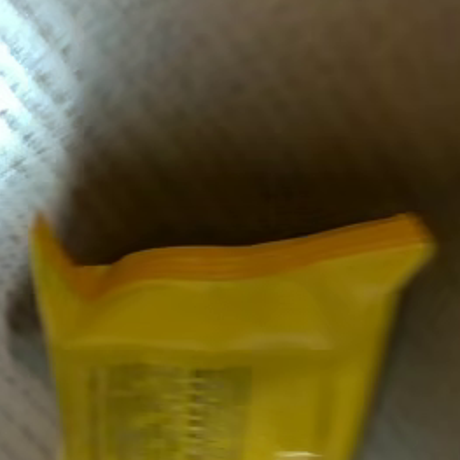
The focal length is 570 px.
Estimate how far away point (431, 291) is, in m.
0.100
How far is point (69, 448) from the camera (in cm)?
8.4
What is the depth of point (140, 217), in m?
0.098
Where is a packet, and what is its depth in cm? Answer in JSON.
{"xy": [217, 341], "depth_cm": 7.7}
